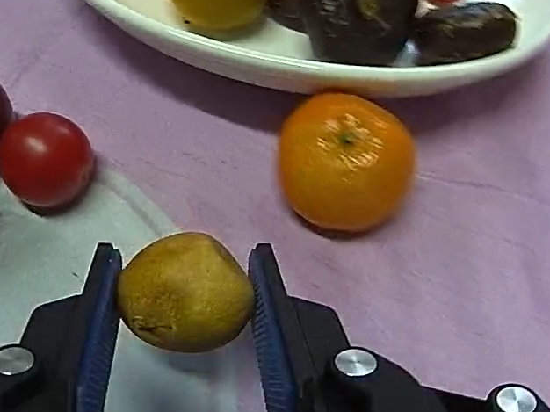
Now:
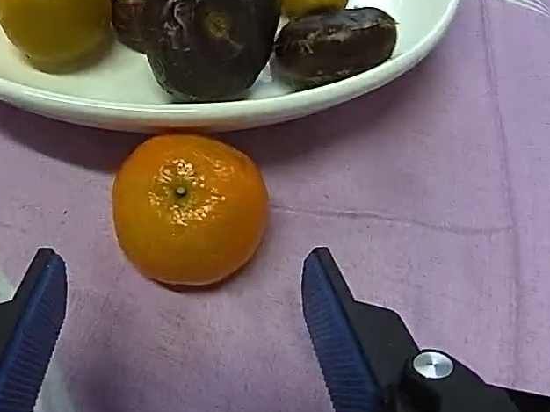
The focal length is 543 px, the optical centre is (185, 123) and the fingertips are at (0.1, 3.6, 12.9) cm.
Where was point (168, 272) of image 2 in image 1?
[328, 216]
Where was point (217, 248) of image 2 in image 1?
[376, 194]
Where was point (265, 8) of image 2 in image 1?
out of view
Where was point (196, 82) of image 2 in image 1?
[349, 53]
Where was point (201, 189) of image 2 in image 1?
[366, 138]
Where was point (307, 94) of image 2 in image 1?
[451, 68]
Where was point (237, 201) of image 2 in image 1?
[395, 153]
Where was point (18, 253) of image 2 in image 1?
[180, 196]
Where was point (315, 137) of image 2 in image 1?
[446, 114]
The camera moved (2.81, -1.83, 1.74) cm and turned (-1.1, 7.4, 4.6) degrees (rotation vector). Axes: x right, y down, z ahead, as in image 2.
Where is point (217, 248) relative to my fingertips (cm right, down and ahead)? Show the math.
Same point in image 1: (376, 194)
Lens distortion: too large to triangulate
Depth: about 13.7 cm
Right of the camera = (x - centre x) * depth / focal length = (217 - 185) * 13.7 / 543 = 0.8 cm
Down from the camera = (y - centre y) * depth / focal length = (248 - 123) * 13.7 / 543 = 3.2 cm
Offset = (right, down, depth) - fingertips = (0.8, 3.2, 13.7) - (0.1, 3.6, 12.9) = (0.7, -0.4, 0.8) cm
Would closing now pinch that exact spot? maybe
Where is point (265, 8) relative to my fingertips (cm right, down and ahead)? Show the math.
Same point in image 1: out of view, so can't triangulate
Depth: about 17.1 cm
Right of the camera = (x - centre x) * depth / focal length = (265 - 185) * 17.1 / 543 = 2.5 cm
Down from the camera = (y - centre y) * depth / focal length = (8 - 123) * 17.1 / 543 = -3.6 cm
Offset = (right, down, depth) - fingertips = (2.5, -3.6, 17.1) - (0.1, 3.6, 12.9) = (2.4, -7.2, 4.2) cm
Would closing now pinch that exact spot? no
